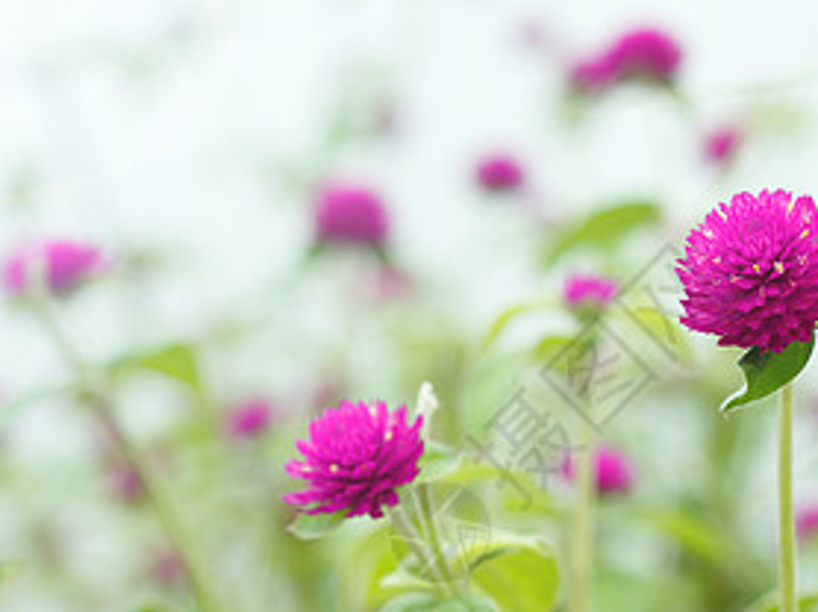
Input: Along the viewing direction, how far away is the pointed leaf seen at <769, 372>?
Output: 22.3cm
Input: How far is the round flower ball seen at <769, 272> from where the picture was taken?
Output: 22.4cm
